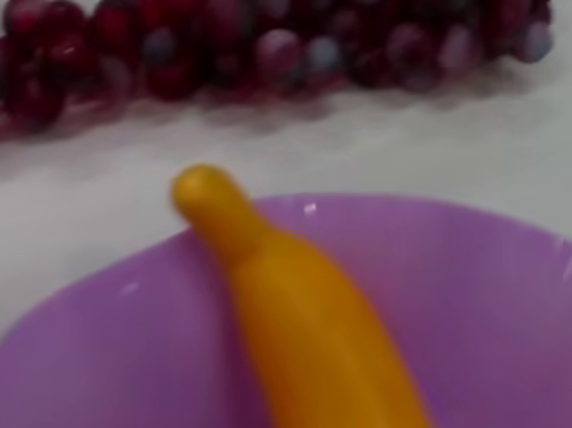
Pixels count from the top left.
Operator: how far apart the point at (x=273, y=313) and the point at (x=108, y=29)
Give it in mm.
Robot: 146 mm.
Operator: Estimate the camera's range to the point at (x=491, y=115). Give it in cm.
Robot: 41.2 cm.
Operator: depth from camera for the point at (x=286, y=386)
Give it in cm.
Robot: 25.6 cm.
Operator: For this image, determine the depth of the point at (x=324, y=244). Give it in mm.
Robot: 282 mm.
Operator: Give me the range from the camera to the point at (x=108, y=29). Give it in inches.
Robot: 14.3 in.
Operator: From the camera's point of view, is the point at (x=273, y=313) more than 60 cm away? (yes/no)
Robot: No.
